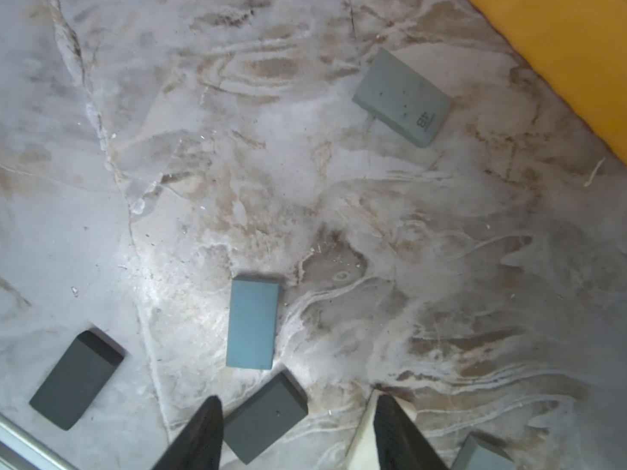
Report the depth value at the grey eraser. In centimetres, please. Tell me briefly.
Roughly 14.3 cm from the viewpoint.
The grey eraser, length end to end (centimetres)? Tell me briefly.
around 4.5 cm
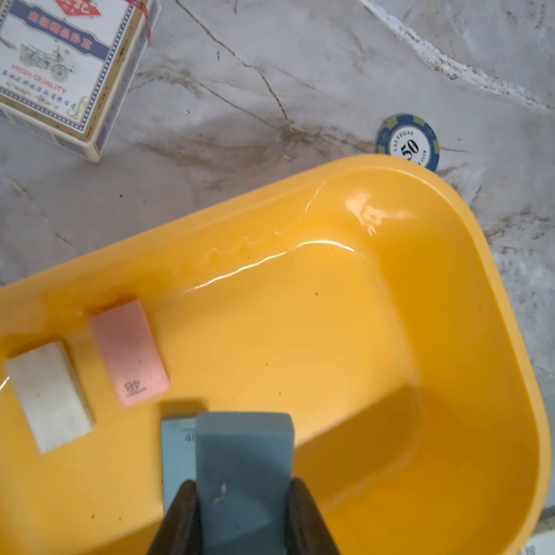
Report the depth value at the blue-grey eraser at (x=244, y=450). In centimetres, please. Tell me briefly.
Roughly 8.0 cm from the viewpoint.
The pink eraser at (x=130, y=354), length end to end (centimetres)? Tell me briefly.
around 4.3 cm
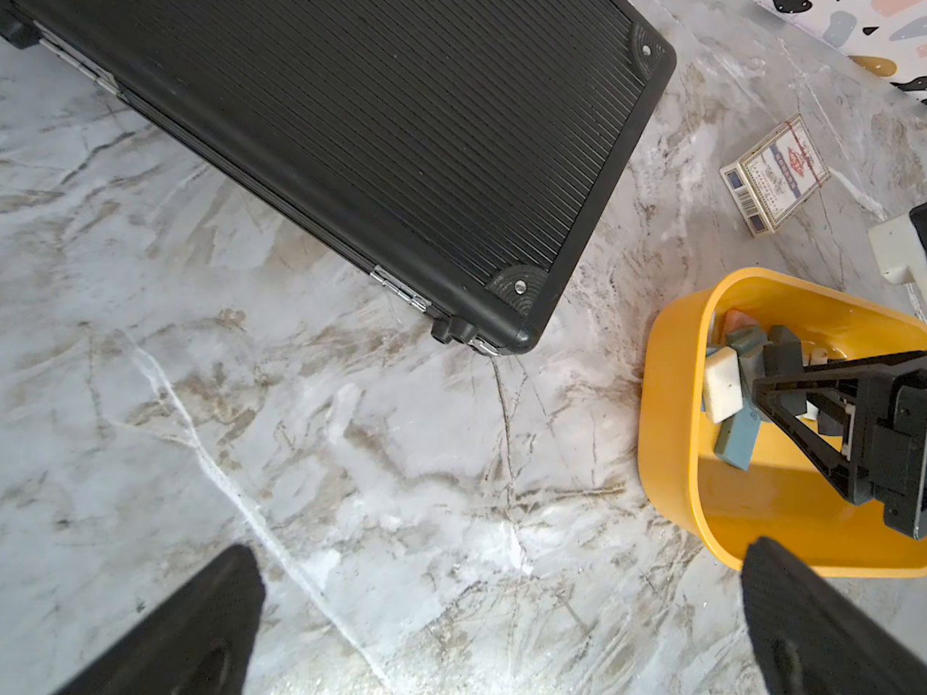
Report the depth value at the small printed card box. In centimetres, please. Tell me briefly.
Roughly 37.7 cm from the viewpoint.
